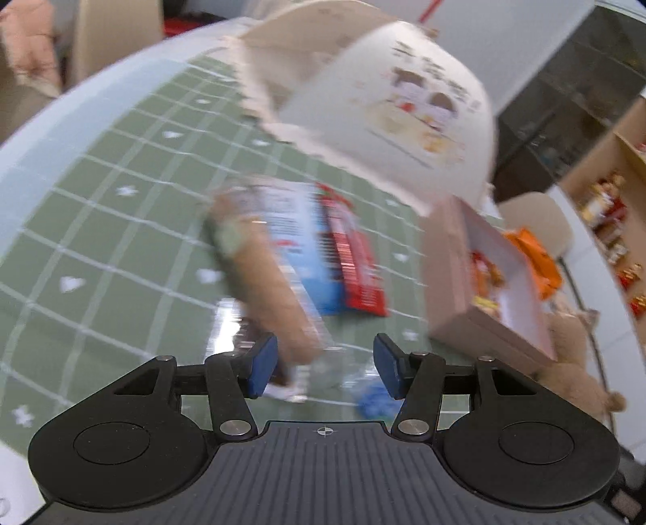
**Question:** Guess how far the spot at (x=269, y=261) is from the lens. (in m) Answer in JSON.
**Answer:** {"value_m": 0.211}

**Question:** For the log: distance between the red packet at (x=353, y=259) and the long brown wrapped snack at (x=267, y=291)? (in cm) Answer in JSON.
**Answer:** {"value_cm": 9.9}

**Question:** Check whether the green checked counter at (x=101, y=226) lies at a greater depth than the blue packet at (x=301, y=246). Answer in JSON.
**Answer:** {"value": false}

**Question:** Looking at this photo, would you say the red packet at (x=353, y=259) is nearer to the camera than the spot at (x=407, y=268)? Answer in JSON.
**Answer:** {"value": true}

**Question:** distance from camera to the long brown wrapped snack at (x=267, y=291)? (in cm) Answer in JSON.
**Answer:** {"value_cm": 19.9}

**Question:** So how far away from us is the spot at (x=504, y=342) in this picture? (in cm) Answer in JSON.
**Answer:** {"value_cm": 28.4}

